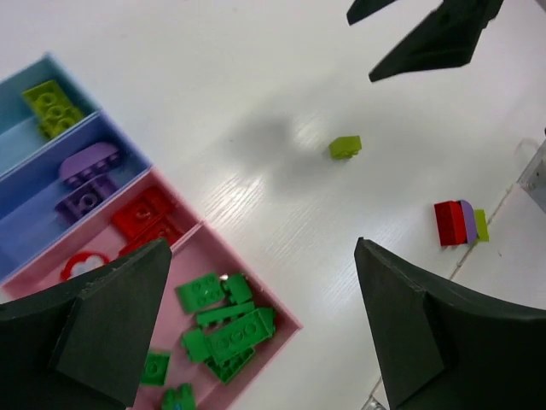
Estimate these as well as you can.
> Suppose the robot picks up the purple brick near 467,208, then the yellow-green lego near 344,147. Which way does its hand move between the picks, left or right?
left
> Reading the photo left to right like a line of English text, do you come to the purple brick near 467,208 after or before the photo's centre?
after
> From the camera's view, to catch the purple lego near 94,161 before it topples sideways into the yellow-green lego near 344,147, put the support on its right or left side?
right
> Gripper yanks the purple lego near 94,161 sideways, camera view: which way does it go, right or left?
right
